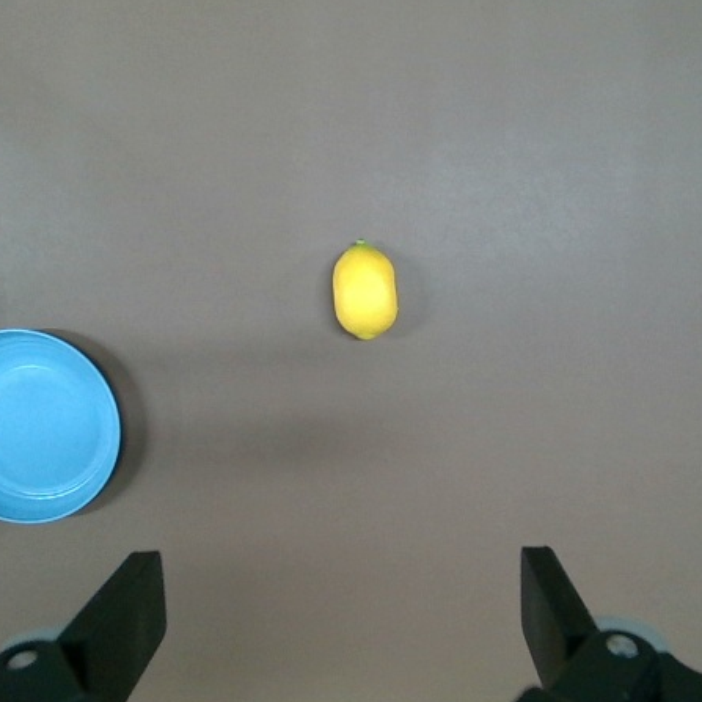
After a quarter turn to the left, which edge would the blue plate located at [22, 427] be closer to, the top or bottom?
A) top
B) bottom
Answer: B
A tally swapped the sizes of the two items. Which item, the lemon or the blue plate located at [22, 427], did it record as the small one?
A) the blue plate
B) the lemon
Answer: A
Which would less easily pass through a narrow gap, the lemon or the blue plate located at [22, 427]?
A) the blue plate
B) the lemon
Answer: A
